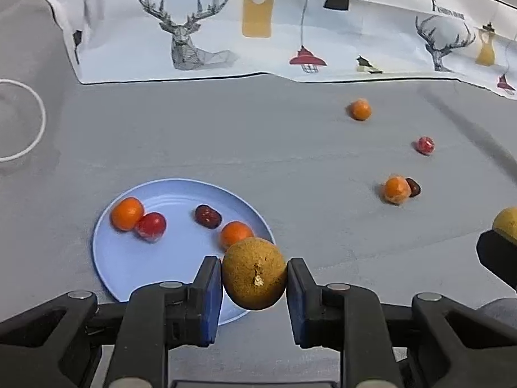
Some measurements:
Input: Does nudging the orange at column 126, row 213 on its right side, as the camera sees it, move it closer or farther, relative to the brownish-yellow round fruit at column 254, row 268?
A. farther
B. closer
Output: A. farther
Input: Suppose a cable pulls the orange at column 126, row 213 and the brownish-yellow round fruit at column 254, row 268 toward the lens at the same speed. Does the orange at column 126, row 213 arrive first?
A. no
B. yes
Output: A. no
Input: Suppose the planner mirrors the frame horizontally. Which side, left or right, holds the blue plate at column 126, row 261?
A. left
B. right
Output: B. right
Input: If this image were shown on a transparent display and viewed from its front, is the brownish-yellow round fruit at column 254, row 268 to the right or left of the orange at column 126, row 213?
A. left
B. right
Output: B. right
